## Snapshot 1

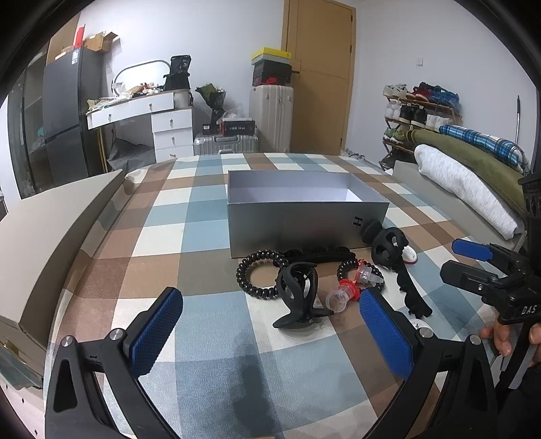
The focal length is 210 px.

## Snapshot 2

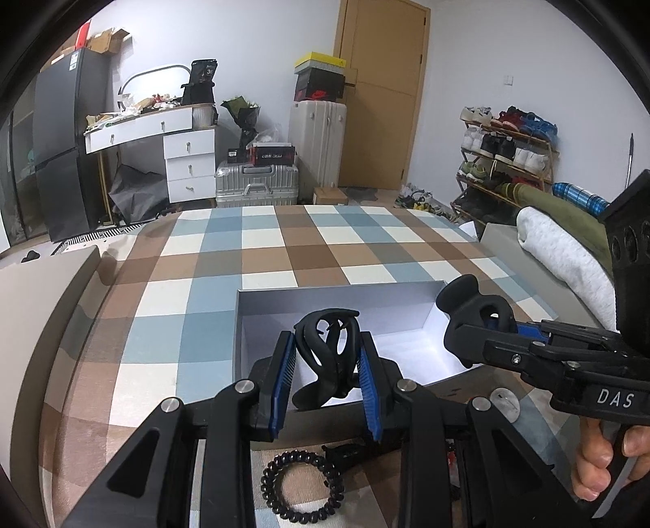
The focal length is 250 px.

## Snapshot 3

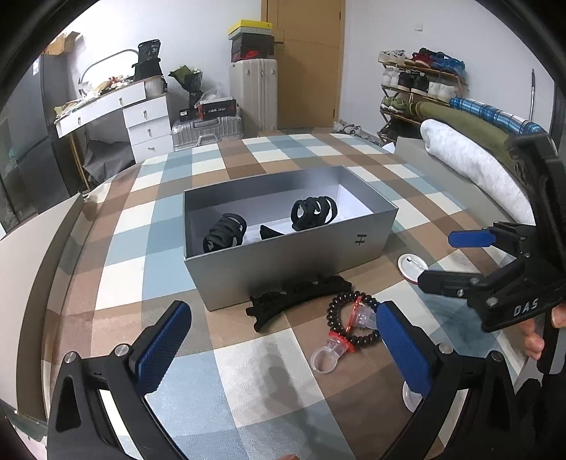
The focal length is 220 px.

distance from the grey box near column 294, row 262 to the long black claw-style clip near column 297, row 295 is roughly 29 millimetres
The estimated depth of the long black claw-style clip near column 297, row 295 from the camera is 174 millimetres.
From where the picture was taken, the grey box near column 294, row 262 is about 169 millimetres away.
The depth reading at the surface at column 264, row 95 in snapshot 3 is 1353 millimetres.
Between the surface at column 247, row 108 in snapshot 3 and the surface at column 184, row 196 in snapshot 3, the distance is 1530 millimetres.
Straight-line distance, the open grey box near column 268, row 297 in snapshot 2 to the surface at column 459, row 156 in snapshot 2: 2079 millimetres.
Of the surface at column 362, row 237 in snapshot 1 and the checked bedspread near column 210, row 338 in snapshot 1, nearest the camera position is the checked bedspread near column 210, row 338 in snapshot 1.
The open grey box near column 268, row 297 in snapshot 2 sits 178 millimetres from the camera.
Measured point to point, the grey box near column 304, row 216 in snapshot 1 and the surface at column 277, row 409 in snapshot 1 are 167 millimetres apart.
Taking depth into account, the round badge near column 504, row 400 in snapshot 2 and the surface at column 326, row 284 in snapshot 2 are 240 millimetres apart.
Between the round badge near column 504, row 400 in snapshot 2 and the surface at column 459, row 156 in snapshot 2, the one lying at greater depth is the surface at column 459, row 156 in snapshot 2.
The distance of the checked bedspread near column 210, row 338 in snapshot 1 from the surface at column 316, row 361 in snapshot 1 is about 83 millimetres.
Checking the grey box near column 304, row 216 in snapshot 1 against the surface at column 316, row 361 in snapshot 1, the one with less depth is the surface at column 316, row 361 in snapshot 1.
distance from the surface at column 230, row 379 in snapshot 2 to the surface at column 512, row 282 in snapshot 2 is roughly 461 millimetres
